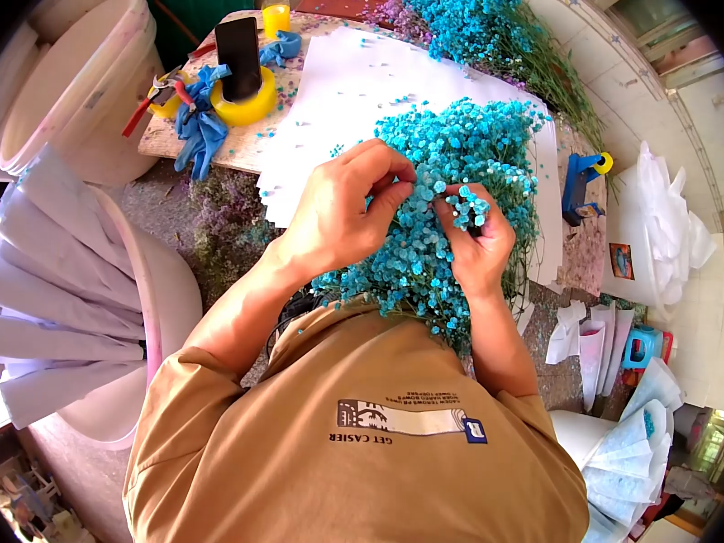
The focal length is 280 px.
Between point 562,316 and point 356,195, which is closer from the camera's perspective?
point 356,195

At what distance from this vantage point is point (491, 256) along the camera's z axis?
0.26 meters

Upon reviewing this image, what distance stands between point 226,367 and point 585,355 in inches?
74.46

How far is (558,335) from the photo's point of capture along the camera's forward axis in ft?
4.11

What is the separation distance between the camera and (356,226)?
203 mm

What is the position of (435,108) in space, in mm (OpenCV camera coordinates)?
(148, -332, 480)

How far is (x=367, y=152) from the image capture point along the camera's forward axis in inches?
7.84

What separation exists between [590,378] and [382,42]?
6.899ft

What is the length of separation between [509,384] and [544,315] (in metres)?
1.24

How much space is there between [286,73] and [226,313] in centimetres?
50.1

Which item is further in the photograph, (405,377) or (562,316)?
(562,316)

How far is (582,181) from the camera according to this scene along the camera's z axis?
547 millimetres

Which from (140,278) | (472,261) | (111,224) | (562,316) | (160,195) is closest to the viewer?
(472,261)

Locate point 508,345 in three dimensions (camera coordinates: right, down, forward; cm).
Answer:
(19.1, 9.5, 31.9)

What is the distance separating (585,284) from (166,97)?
3.545 ft

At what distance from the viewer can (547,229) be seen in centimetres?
51.9

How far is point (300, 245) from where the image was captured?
0.22 metres

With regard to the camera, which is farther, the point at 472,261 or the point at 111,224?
the point at 111,224

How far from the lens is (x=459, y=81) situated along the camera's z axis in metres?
0.49

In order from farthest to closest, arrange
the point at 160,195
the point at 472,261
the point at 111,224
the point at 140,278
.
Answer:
1. the point at 160,195
2. the point at 111,224
3. the point at 140,278
4. the point at 472,261

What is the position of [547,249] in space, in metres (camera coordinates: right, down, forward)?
(0.406, -0.053, 0.513)

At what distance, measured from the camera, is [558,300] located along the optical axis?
4.331 ft

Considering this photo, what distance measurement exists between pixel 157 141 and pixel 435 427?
67.9cm
